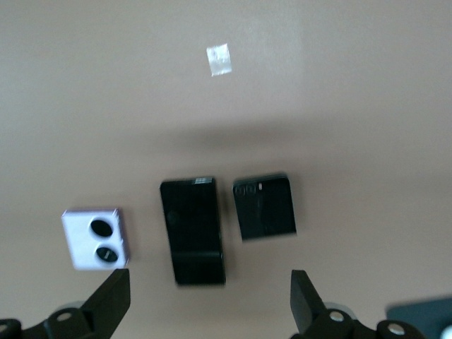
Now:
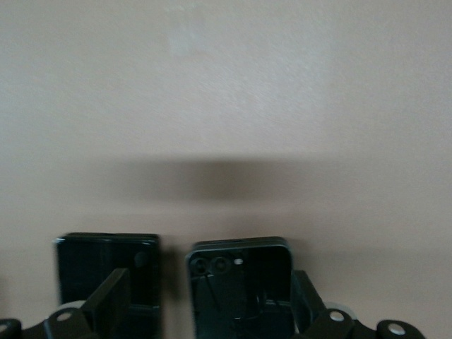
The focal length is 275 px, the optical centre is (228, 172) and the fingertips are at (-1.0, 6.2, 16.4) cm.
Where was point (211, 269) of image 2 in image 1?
[246, 193]
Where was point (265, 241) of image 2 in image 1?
[274, 175]
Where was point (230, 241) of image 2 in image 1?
[253, 177]
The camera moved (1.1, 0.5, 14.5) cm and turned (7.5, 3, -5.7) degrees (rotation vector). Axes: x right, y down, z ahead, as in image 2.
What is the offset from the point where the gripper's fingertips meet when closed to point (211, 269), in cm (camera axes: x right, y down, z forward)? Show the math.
In image 1: (246, 193)
Lens distortion: small
Corrected for the turn = (246, 193) rotated by (-7.5, -3, 5.7) degrees = (228, 231)
Parallax in y = 231 - 269 = -38 px
Pixels from centre = 231 - 172 = 59 px
Depth = (focal length * move down - pixels from centre * move ahead) / parallax = (275 * 0.5 - 59 * 14.5) / (-38) = (137.5 - 855.5) / (-38) = -718 / (-38) = 18.9 cm
Right of the camera = (x - centre x) * depth / focal length = (211 - 228) * 18.9 / 275 = -1.2 cm
Down from the camera = (y - centre y) * depth / focal length = (269 - 172) * 18.9 / 275 = 6.7 cm
From the fingertips = (right, down, depth) - fingertips = (-1.2, 6.7, 18.9) - (-1.0, 6.2, 16.4) = (-0.2, 0.5, 2.5) cm
Between the fingers? no
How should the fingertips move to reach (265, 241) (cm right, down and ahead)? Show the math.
In image 1: (274, 175)
Lens distortion: small
Corrected for the turn = (274, 175) rotated by (-7.5, -3, 5.7) degrees = (257, 215)
Parallax in y = 215 - 241 = -26 px
Pixels from centre = 215 - 172 = 43 px
Depth = (focal length * move down - pixels from centre * move ahead) / parallax = (275 * 0.5 - 43 * 14.5) / (-26) = (137.5 - 623.5) / (-26) = -486 / (-26) = 18.7 cm
Right of the camera = (x - centre x) * depth / focal length = (265 - 228) * 18.7 / 275 = 2.5 cm
Down from the camera = (y - centre y) * depth / focal length = (241 - 172) * 18.7 / 275 = 4.7 cm
From the fingertips = (right, down, depth) - fingertips = (2.5, 4.7, 18.7) - (-1.0, 6.2, 16.4) = (3.5, -1.5, 2.3) cm
Between the fingers? no
